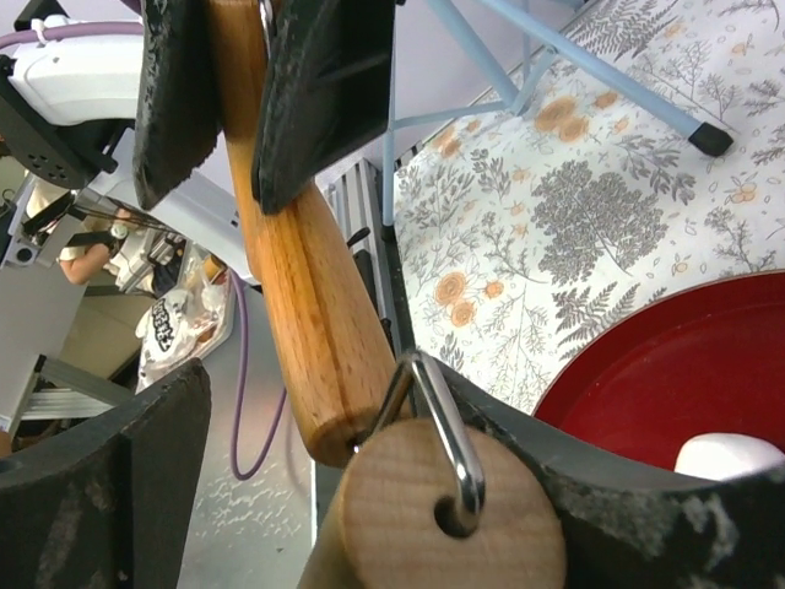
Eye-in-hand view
- If you index the photo as a matrix with rows counted from the top, does the wooden roller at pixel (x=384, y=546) sit in an earlier row than the wooden rolling pin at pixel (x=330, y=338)?
- no
- Nudging the round red plate at pixel (x=713, y=365) so it sits nearer the image's vertical centre line means moving it which way, left or right?
- left
- Were the two exactly the same model, which would appear bigger in this gripper's view, the wooden roller or the wooden rolling pin?
- the wooden roller
- Does `assert z(the wooden roller) <= z(the wooden rolling pin)` pass, with z the distance along the camera's optical axis?
- yes
- Is the part of the round red plate at pixel (x=713, y=365) lost if only the right half of the frame is kept?
- no
